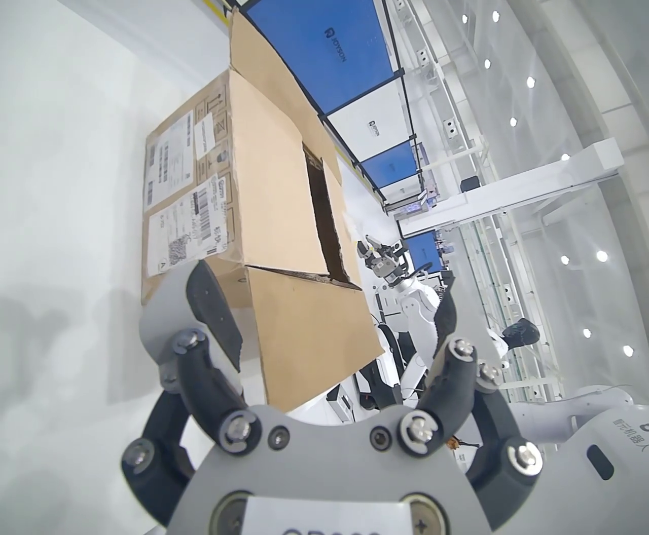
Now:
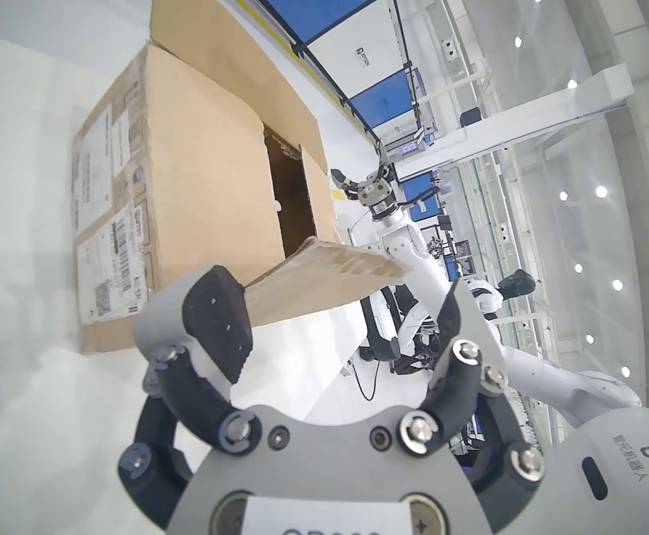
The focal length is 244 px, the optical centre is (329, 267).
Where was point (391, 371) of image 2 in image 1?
hidden
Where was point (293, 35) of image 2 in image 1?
[316, 108]
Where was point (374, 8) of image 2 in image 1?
[386, 91]
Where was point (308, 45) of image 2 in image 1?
[328, 116]
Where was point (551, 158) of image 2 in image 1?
[550, 224]
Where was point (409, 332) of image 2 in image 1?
[411, 380]
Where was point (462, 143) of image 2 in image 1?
[462, 206]
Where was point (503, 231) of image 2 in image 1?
[507, 292]
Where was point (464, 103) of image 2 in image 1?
[463, 172]
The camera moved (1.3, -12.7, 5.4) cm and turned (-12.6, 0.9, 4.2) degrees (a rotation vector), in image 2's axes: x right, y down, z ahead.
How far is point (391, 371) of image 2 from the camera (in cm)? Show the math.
Match in image 1: hidden, so can't triangulate
Depth ≈ 273.0 cm
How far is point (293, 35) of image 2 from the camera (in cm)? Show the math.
Match in image 1: (316, 108)
Lens distortion: too large to triangulate
Depth ≈ 227.2 cm
